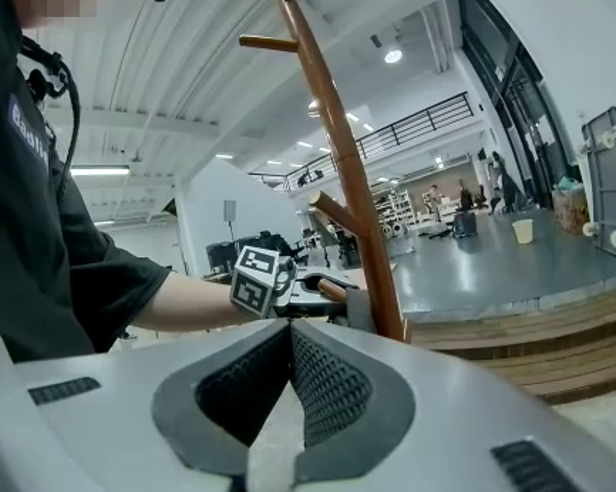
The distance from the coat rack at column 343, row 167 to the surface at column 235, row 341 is 22 centimetres.
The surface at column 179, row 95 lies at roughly 176 centimetres from the camera.
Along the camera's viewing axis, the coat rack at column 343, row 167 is 24 centimetres out.
